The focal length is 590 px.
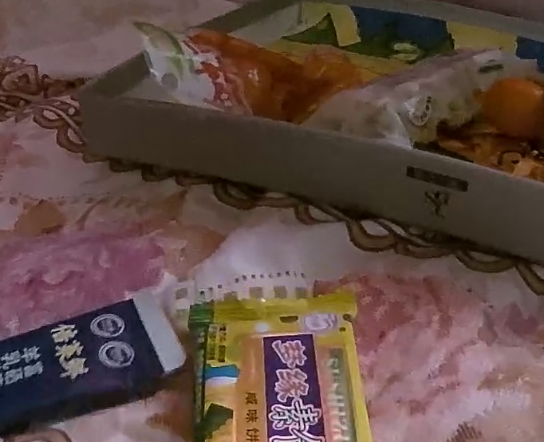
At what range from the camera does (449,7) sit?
432 millimetres

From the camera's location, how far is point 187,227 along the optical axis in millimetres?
255

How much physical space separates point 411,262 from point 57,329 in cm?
13.3

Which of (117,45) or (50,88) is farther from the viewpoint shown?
(117,45)

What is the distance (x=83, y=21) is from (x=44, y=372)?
386mm

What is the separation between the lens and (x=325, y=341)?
17.3 cm

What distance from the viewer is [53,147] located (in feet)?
1.08

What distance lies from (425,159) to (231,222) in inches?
3.38

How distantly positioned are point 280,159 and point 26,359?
0.13 m

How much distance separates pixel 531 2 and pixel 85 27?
372 mm

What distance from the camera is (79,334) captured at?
19.3cm

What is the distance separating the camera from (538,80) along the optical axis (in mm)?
262

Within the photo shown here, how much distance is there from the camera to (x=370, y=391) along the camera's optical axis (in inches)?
7.11

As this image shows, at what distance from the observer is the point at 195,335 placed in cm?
18.4

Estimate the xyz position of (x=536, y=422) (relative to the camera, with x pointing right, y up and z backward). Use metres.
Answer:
(0.081, -0.059, -0.161)

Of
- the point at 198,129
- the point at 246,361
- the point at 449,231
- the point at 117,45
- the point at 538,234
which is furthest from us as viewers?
the point at 117,45

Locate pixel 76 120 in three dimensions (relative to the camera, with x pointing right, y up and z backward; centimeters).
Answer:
(-11.6, 6.4, -34.5)

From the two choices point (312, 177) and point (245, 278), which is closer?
point (245, 278)

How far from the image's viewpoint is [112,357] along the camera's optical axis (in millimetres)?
186

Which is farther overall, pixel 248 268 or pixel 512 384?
pixel 248 268

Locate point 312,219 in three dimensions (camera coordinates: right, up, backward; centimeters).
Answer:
(1.7, 0.1, -24.9)

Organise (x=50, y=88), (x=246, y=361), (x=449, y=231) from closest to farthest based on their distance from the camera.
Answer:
(x=246, y=361) < (x=449, y=231) < (x=50, y=88)

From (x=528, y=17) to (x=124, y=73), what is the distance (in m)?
0.34
